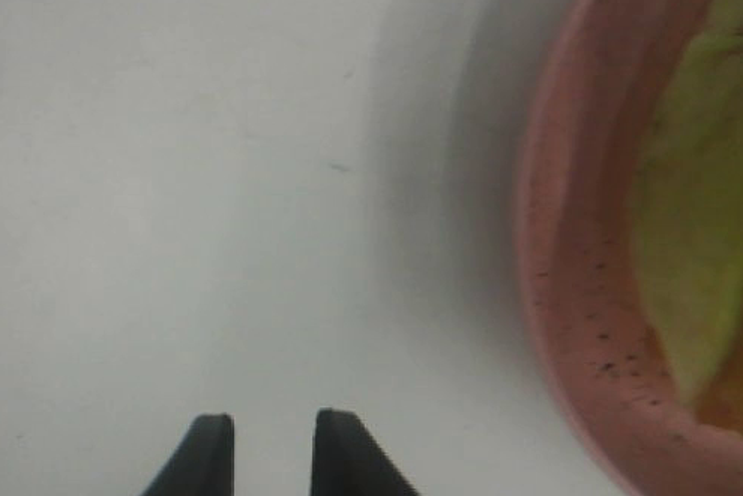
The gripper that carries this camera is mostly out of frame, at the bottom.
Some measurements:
By how much should the gripper move forward to bring its tips level with the pink plate at pixel x=640, y=9? Reply in plain English.
Looks like 10.2cm.
As the gripper's camera sees it, which way, up or down, to aim at the pink plate at pixel x=640, y=9? Reply in plain English.
In the picture, up.
Must the jaws be moved left so they line up with the pink plate at pixel x=640, y=9?
no
